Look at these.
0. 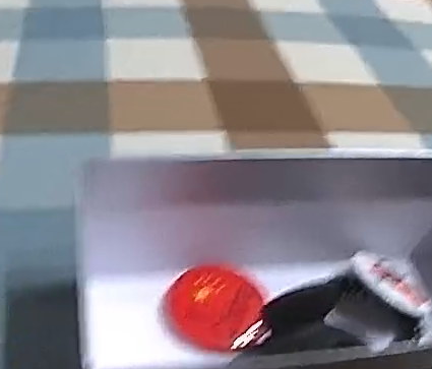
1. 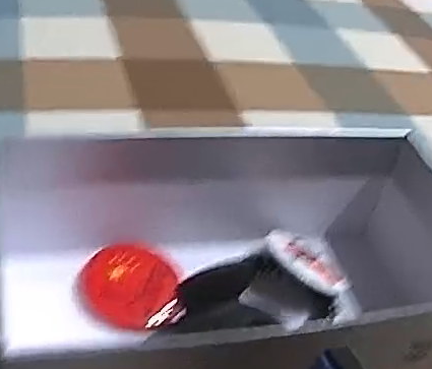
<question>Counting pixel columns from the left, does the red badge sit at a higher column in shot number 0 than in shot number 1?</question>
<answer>yes</answer>
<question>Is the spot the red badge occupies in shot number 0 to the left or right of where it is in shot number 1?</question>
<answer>right</answer>
